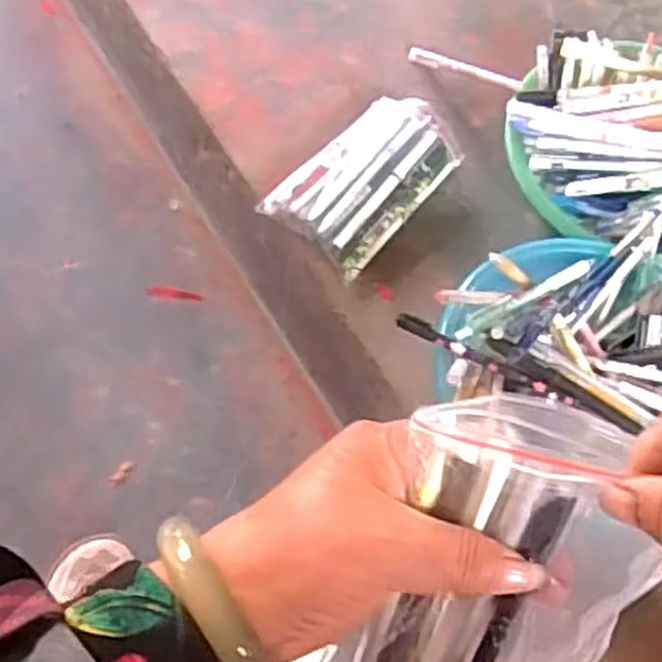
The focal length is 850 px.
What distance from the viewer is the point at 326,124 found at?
2.608 ft

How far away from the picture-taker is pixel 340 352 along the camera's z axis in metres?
0.722

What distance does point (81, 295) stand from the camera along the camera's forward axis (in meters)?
0.902

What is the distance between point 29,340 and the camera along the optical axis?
0.872m

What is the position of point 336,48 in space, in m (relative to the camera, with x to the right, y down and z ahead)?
(0.006, -0.276, 0.834)

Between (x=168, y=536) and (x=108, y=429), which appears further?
(x=108, y=429)

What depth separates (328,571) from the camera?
0.896 feet

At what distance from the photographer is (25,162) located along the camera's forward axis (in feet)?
3.168

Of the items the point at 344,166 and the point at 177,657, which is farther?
the point at 344,166

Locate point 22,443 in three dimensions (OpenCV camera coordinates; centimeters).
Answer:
(-29.4, 10.8, 82.1)

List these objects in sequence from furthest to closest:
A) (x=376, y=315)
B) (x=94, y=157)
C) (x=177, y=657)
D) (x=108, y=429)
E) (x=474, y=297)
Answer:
(x=94, y=157) > (x=108, y=429) > (x=376, y=315) > (x=474, y=297) > (x=177, y=657)

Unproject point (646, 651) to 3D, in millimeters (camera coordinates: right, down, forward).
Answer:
(226, 230, 593)

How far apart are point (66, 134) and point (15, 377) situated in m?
0.307

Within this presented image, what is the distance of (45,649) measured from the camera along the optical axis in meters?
0.267

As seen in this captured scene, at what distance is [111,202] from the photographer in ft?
2.946

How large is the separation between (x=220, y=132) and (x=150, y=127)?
23.1 centimetres

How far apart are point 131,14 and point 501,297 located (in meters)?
0.484

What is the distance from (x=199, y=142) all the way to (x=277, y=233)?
14.6 cm

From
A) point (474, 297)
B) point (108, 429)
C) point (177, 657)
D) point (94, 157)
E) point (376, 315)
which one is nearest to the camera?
point (177, 657)

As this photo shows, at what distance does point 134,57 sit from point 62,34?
0.204m

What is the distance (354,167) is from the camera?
28.49 inches

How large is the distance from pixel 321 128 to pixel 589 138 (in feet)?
0.803
